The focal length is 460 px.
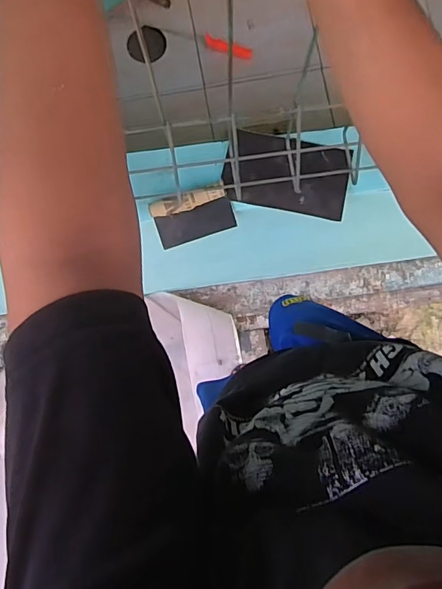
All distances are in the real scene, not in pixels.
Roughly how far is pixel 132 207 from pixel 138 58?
4.796 feet

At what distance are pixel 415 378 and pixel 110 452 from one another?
0.867ft

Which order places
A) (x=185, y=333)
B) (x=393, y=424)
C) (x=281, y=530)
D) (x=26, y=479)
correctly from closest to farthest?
(x=26, y=479), (x=281, y=530), (x=393, y=424), (x=185, y=333)

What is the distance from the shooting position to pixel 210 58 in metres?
1.516

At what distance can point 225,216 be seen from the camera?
0.818 m

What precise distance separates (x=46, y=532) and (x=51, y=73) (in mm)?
227

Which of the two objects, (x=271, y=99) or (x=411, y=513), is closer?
(x=411, y=513)

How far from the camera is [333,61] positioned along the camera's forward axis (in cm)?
33.8

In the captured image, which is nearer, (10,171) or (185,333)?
(10,171)

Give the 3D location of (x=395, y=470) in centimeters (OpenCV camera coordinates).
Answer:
(9.1, 9.2, 23.8)

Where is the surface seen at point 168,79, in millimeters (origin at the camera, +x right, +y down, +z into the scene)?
(-182, -749, 1588)

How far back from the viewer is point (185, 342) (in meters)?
1.516

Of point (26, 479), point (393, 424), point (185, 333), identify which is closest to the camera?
point (26, 479)

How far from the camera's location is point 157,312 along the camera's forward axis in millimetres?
1546

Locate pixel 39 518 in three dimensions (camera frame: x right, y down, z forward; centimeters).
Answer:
(-8.6, 10.5, 21.5)

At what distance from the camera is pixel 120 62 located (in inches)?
60.14

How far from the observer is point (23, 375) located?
0.748ft

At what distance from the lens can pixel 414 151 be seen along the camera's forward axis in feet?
1.018

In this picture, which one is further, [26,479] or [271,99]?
[271,99]

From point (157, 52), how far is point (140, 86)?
0.417 feet

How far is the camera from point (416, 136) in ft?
1.004

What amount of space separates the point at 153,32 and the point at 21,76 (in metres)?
1.515
